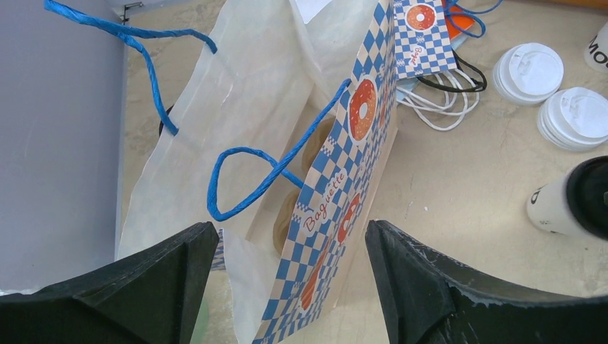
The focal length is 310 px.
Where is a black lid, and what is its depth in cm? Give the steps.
Pixel: (588, 180)
Edge pixels: (586, 160), (586, 229)
Span in the image = 229 - 160 = 69 px
Real span ≈ 6.9 cm
Depth = focal length × real span / span in the image = 310 × 6.9 / 69 = 31.0 cm
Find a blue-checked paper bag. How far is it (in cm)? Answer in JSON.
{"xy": [423, 46], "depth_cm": 46.9}
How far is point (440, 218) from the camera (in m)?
0.434
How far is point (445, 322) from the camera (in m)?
0.073
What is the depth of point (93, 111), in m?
0.536
